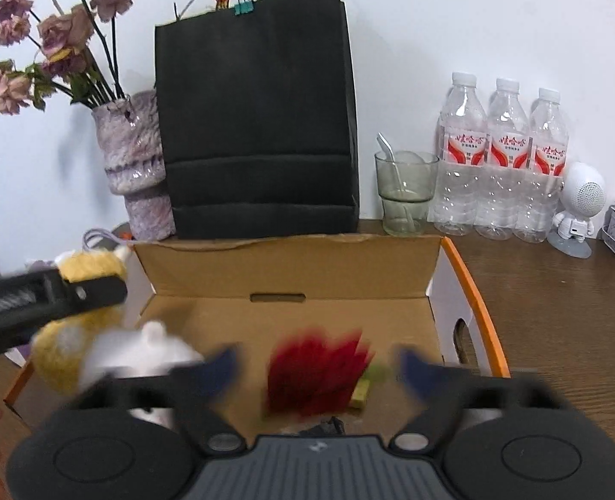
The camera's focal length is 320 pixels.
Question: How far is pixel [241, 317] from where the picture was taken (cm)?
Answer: 30.4 centimetres.

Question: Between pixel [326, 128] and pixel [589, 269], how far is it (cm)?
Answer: 40.0 centimetres.

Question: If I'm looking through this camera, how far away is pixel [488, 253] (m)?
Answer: 0.366 metres.

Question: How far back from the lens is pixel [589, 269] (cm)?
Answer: 31.1 centimetres.

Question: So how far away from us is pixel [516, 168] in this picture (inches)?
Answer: 13.3 inches.

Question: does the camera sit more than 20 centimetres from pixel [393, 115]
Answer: Yes.

